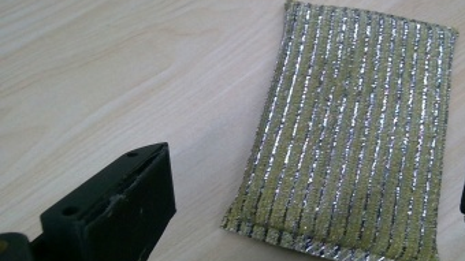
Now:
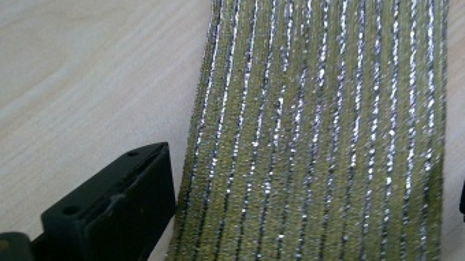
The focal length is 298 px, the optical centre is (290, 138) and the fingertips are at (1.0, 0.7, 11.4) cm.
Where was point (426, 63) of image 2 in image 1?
[435, 83]
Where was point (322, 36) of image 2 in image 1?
[362, 57]
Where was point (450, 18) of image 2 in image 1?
[456, 53]
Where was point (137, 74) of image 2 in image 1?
[224, 76]
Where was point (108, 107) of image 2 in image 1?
[201, 97]
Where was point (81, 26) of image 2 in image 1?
[185, 40]
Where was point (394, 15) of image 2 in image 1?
[414, 48]
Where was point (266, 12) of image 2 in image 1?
[324, 37]
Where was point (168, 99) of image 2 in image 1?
[246, 95]
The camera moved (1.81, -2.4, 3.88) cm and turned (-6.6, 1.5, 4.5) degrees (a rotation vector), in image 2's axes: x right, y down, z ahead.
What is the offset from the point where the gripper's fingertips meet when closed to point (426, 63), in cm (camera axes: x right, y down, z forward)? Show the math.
Match in image 1: (435, 83)
Lens distortion: small
Without the rotation = (435, 83) rotated by (6.6, -1.5, -4.5) degrees = (424, 36)
Disparity in y = 36 - 63 = -27 px
Pixels from centre = 36 - 138 = -102 px
Depth = (focal length * move down - pixels from centre * move ahead) / disparity = (298 * (-2.4) - (-102) * 3.88) / (-27) = (-715.2 - (-395.76)) / (-27) = -319.44 / (-27) = 11.8 cm
Right of the camera = (x - centre x) * depth / focal length = (426 - 290) * 11.8 / 298 = 5.4 cm
Down from the camera = (y - centre y) * depth / focal length = (63 - 138) * 11.8 / 298 = -3.0 cm
From the fingertips = (right, down, depth) - fingertips = (5.4, -3.0, 11.8) - (1.0, 0.7, 11.4) = (4.4, -3.7, 0.4) cm
Would closing now pinch that exact spot? no
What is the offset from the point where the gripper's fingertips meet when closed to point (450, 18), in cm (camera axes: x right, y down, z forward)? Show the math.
Match in image 1: (456, 53)
Lens distortion: small
Without the rotation = (456, 53) rotated by (6.6, -1.5, -4.5) degrees = (444, 3)
Disparity in y = 3 - 18 = -15 px
Pixels from centre = 3 - 138 = -135 px
Depth = (focal length * move down - pixels from centre * move ahead) / disparity = (298 * (-2.4) - (-135) * 3.88) / (-15) = (-715.2 - (-523.8)) / (-15) = -191.4 / (-15) = 12.8 cm
Right of the camera = (x - centre x) * depth / focal length = (450 - 290) * 12.8 / 298 = 6.9 cm
Down from the camera = (y - centre y) * depth / focal length = (18 - 138) * 12.8 / 298 = -5.2 cm
From the fingertips = (right, down, depth) - fingertips = (6.9, -5.2, 12.8) - (1.0, 0.7, 11.4) = (5.9, -5.9, 1.4) cm
Would closing now pinch that exact spot? no
